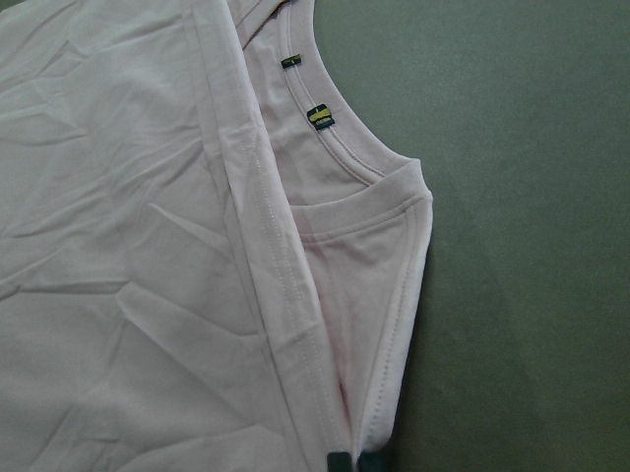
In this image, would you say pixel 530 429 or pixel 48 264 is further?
pixel 48 264

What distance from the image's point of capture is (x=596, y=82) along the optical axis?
0.744 ft

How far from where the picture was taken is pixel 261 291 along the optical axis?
0.211 m

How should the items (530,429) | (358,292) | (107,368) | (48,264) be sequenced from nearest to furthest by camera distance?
(530,429) → (358,292) → (107,368) → (48,264)

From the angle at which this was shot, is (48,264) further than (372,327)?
Yes

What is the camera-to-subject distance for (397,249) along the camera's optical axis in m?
0.212

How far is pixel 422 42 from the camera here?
263mm

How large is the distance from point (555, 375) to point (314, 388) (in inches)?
3.81

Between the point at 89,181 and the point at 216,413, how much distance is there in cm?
16.9

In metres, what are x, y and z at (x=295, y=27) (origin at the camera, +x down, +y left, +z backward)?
(-0.133, 0.013, -0.292)

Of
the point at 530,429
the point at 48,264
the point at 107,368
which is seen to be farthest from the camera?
the point at 48,264

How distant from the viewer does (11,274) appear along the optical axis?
10.71 inches

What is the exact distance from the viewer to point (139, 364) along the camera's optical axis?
0.752ft

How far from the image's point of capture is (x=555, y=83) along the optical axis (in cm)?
23.2

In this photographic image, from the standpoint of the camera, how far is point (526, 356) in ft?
0.613

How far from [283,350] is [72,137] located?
218 mm

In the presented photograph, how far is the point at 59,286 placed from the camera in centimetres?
26.0

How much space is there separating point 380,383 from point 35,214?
0.791 ft

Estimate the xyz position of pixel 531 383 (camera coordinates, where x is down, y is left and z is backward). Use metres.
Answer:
(0.060, -0.086, -0.183)

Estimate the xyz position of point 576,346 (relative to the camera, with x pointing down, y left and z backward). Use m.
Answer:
(0.046, -0.105, -0.184)

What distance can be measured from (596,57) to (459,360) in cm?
17.1

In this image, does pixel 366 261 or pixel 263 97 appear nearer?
pixel 366 261

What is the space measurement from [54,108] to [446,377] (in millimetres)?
312
